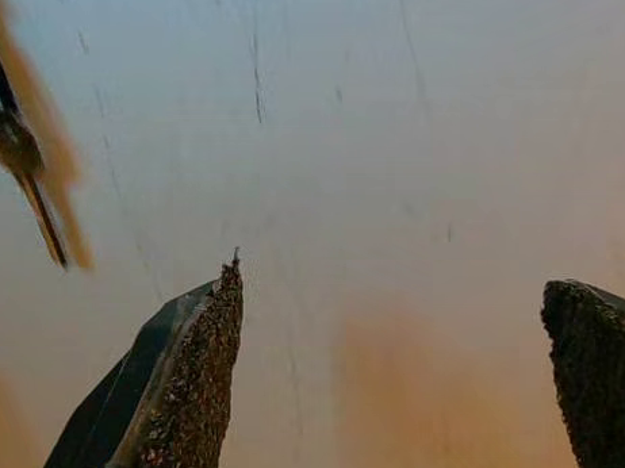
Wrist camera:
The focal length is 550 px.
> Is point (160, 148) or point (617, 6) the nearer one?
point (617, 6)
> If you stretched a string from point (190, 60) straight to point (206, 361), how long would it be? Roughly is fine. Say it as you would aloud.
nine centimetres
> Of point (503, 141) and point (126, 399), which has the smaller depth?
point (126, 399)
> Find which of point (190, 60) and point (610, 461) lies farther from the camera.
point (190, 60)
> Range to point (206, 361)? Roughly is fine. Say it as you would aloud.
nine centimetres
